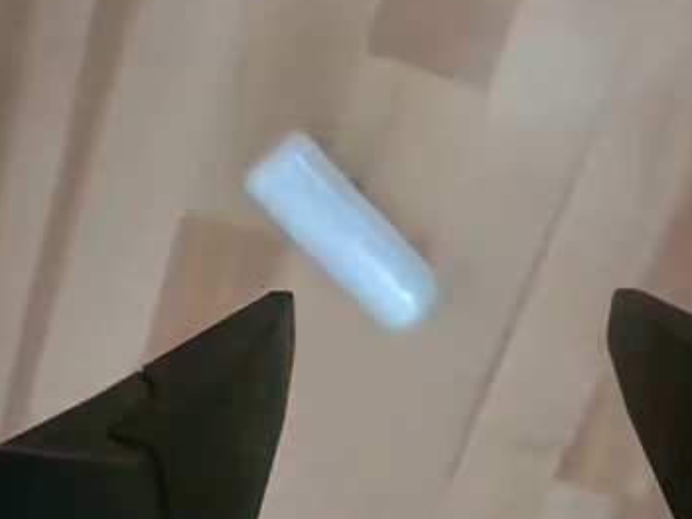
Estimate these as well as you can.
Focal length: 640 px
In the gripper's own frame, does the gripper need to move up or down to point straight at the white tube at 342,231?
You'd move down.
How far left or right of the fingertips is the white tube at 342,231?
About 2.8 centimeters to the left.
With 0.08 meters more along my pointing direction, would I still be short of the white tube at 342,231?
Yes
